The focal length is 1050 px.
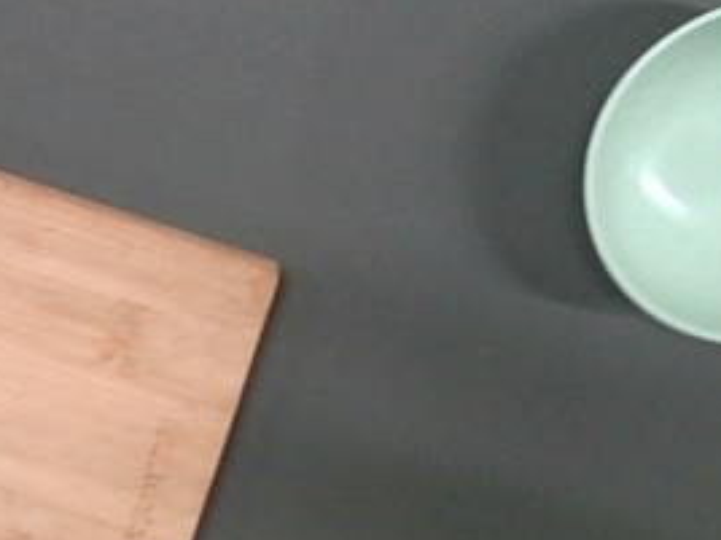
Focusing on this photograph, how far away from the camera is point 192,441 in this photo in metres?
0.486

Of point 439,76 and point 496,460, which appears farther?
point 496,460

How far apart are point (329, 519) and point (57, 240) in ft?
0.616

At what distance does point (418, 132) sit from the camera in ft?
1.519

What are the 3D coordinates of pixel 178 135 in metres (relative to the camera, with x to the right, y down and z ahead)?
(-0.082, -0.060, 0.460)

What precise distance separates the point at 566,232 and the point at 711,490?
0.141 metres

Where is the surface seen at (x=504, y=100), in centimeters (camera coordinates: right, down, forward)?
(6.0, -7.3, 46.0)

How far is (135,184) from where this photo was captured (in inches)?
18.32

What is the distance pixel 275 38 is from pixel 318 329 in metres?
0.133

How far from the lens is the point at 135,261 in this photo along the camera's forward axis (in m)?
0.462

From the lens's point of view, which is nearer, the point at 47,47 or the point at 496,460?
the point at 47,47

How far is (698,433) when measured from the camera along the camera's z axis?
0.502 m

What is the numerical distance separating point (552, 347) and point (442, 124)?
11.4 cm

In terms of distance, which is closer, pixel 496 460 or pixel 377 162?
pixel 377 162

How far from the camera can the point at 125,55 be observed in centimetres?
45.0

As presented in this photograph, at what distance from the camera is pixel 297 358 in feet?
1.604

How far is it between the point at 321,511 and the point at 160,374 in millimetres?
105

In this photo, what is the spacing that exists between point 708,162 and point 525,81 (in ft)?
0.270

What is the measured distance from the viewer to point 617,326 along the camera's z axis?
0.488 meters

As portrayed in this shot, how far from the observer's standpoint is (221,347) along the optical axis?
0.473 meters

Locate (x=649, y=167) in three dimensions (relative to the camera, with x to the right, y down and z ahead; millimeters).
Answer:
(119, -43, 456)
